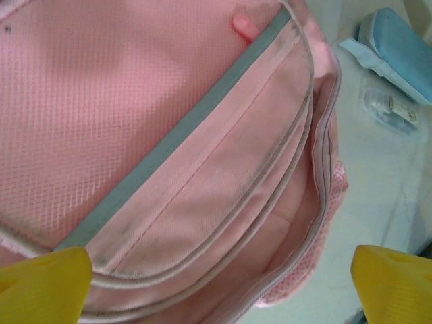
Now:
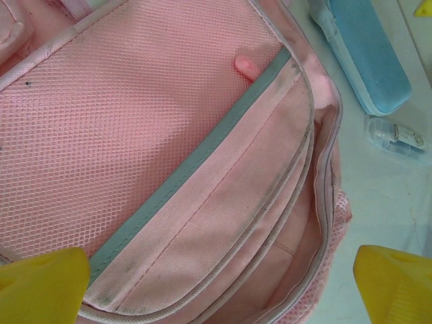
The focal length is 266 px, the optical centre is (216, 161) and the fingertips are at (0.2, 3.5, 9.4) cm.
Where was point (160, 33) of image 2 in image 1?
out of view
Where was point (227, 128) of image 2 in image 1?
[225, 88]
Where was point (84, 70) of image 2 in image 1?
[70, 17]
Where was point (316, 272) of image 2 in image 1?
[314, 239]
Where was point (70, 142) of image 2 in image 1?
[58, 97]
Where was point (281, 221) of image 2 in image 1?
[281, 186]
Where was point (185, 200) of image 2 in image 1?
[182, 161]
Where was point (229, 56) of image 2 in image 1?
[227, 14]
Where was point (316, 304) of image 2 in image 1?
[313, 270]
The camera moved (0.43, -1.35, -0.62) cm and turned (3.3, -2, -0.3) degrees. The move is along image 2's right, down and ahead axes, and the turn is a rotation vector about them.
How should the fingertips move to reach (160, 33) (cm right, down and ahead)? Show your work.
In image 1: out of view, so can't triangulate
Depth by eye ≈ 15.8 cm
Right of the camera = (x − centre x) × depth ÷ focal length = (160 − 216) × 15.8 ÷ 266 = -3.3 cm
Down from the camera = (y − centre y) × depth ÷ focal length = (33 − 161) × 15.8 ÷ 266 = -7.6 cm
Offset = (right, down, depth) − fingertips = (-3.3, -7.6, 15.8) − (0.2, 3.5, 9.4) = (-3.5, -11.1, 6.4) cm
Is that point where the fingertips would close? no
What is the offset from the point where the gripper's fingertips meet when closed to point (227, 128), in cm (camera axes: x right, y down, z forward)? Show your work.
In image 1: (225, 88)
Lens distortion: small
With the camera's turn undone = (225, 88) rotated by (-3.3, 2, 0.3) degrees = (234, 104)
Parallax in y = 104 − 128 = -24 px
Pixels from centre = 104 − 161 = -57 px
Depth = (focal length × move down − pixels from centre × move ahead) ÷ parallax = (266 × (-1.35) − (-57) × (-0.62)) ÷ (-24) = (-359.1 − 35.34) ÷ (-24) = -394.44 ÷ (-24) = 16.4 cm
Right of the camera = (x − centre x) × depth ÷ focal length = (227 − 216) × 16.4 ÷ 266 = 0.7 cm
Down from the camera = (y − centre y) × depth ÷ focal length = (128 − 161) × 16.4 ÷ 266 = -2.0 cm
Offset = (right, down, depth) − fingertips = (0.7, -2.0, 16.4) − (0.2, 3.5, 9.4) = (0.5, -5.5, 7.0) cm
Is that point where the fingertips would close? no
